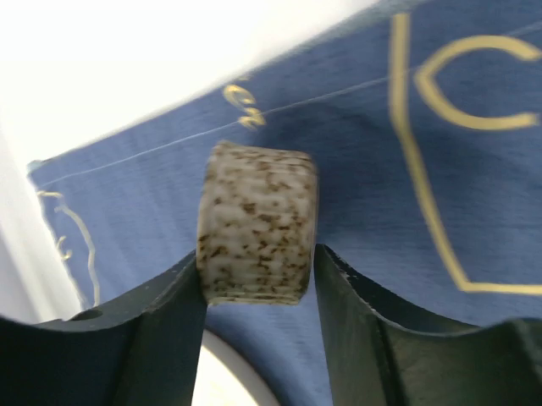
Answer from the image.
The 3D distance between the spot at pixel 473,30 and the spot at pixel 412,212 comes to 6.8cm.
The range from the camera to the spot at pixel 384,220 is 14.6cm.
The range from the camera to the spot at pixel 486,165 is 11.6cm.
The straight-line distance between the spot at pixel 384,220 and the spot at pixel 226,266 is 7.2cm.
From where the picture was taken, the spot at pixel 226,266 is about 12.3cm away.
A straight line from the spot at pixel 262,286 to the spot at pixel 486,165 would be 9.2cm long.
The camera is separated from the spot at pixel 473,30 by 10.6cm.
